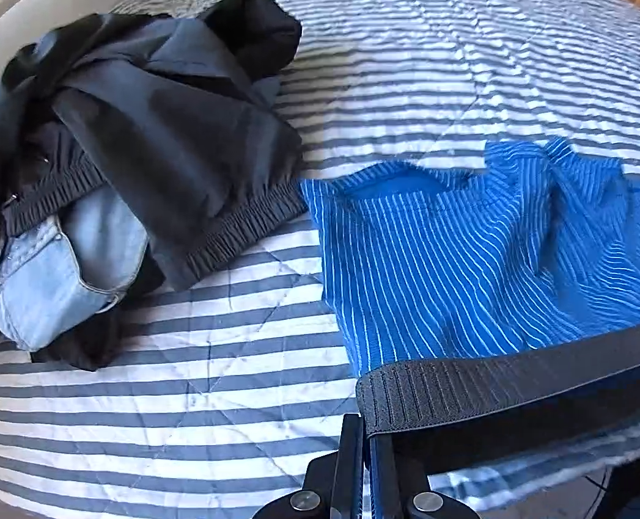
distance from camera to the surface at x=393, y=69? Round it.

0.32 m

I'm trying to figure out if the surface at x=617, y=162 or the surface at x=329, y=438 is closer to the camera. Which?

the surface at x=329, y=438

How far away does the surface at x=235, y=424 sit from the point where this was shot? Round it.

0.19 m

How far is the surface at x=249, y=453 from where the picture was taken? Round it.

0.18 m

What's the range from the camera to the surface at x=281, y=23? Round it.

0.27 m

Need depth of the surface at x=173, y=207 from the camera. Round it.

0.22 m

